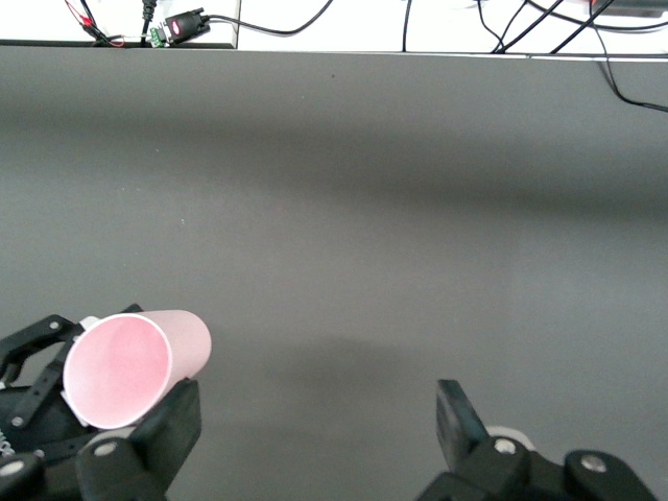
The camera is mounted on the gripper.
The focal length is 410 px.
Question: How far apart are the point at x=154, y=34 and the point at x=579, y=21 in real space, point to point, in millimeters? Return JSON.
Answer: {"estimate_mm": 571}

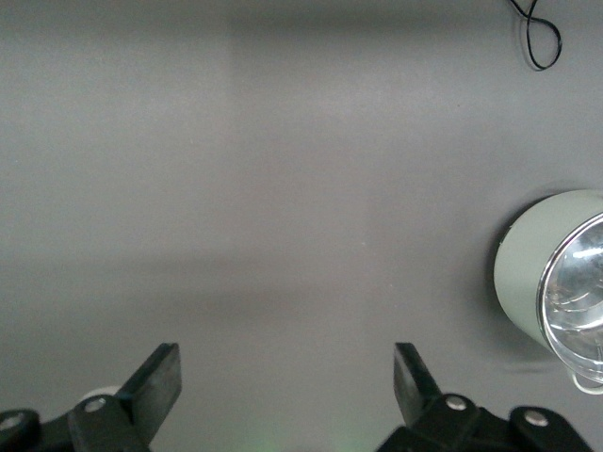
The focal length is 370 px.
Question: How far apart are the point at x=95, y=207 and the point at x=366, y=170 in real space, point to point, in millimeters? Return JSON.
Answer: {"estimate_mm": 429}

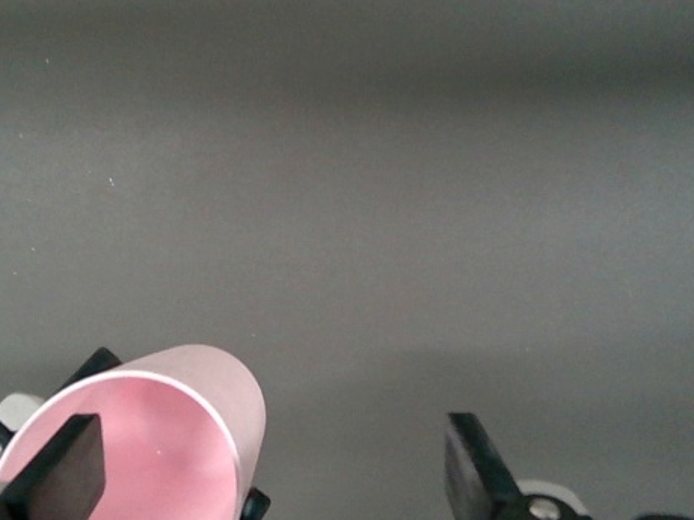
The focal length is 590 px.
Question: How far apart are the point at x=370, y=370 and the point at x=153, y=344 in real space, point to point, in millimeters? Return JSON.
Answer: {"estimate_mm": 165}

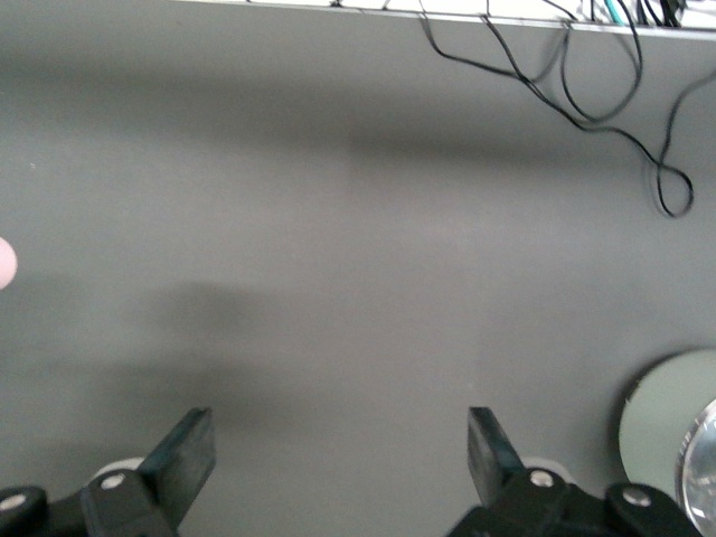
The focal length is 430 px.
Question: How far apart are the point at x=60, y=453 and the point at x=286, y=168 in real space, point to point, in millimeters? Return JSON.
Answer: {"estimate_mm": 529}

